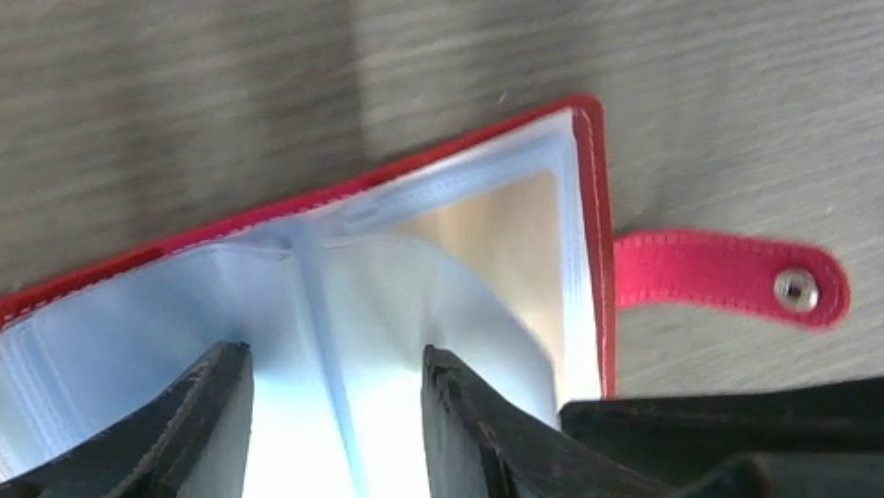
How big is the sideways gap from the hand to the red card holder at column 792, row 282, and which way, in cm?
9.6 cm right
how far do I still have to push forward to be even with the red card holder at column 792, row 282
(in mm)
about 10 mm
